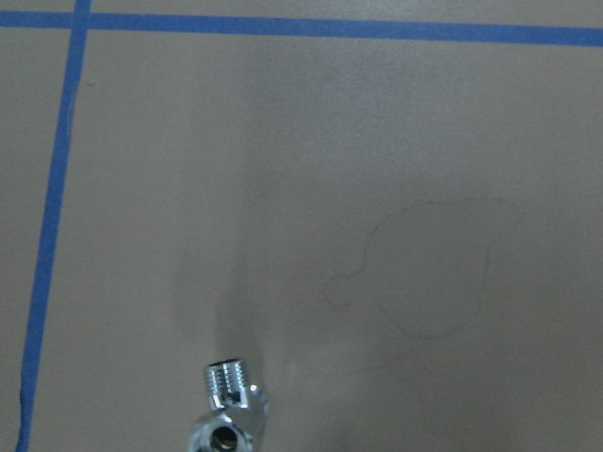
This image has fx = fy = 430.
How far away from the viewer does the spot at pixel (582, 30) sit? A rough figure will do.
23cm
What's the depth to the spot at pixel (215, 71)? A rough figure will do.
24cm
How far into the scene is the spot at pixel (541, 145), counting from the camera? A rough figure will do.
22cm
Looking at this photo, what's the depth of the spot at pixel (304, 109)? A rough figure will do.
23cm
